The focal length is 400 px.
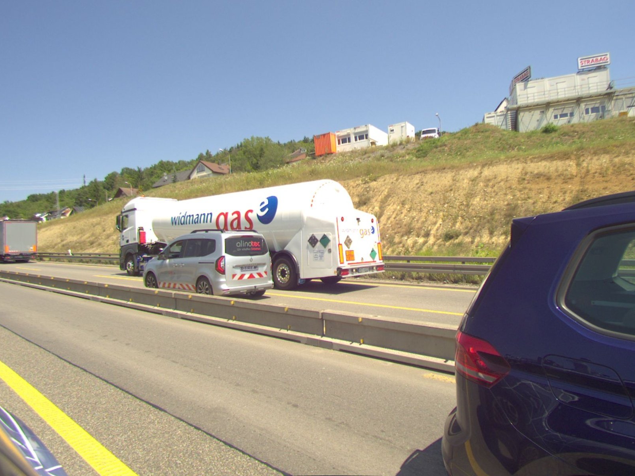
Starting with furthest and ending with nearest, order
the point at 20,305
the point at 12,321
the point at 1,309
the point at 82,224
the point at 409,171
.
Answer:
the point at 82,224 → the point at 409,171 → the point at 20,305 → the point at 1,309 → the point at 12,321

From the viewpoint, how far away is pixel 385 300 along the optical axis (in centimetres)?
978

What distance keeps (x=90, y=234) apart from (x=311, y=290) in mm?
51671

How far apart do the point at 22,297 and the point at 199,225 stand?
5.81 meters

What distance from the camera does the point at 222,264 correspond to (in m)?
9.36

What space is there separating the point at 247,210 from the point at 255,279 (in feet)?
15.9

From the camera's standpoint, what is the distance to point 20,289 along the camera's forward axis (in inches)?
582

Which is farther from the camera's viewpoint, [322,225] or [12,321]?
[322,225]

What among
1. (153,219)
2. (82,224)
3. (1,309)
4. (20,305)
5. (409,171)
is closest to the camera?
(1,309)

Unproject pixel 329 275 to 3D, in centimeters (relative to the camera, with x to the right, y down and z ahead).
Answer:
(35, 103, 1121)

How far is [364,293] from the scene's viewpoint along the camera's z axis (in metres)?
11.2

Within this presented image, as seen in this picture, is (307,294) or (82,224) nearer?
(307,294)

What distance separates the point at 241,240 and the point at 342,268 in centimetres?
309

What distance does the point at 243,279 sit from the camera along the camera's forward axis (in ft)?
29.9

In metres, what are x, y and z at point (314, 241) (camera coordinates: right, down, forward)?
(-0.07, 0.10, 11.53)

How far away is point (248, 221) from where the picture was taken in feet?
44.3

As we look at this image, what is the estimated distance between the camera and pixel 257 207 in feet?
43.7

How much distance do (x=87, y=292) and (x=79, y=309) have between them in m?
1.95

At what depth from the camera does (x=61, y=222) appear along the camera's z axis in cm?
7510

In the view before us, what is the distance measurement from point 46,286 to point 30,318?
259 inches

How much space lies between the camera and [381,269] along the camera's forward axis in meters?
11.6

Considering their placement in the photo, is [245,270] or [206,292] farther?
[206,292]

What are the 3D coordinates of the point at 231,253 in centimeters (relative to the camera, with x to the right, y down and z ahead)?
(-201, 35, 934)
